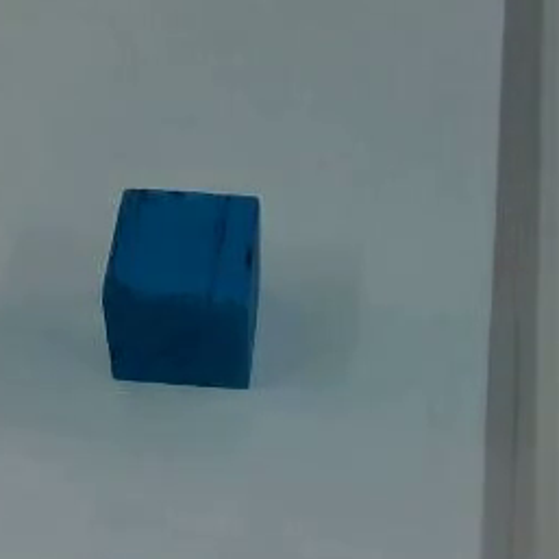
Quick check: the blue cube wider than 0.1 m?
No.
Estimate the camera's range to the blue cube. Give it in m.
0.440 m.
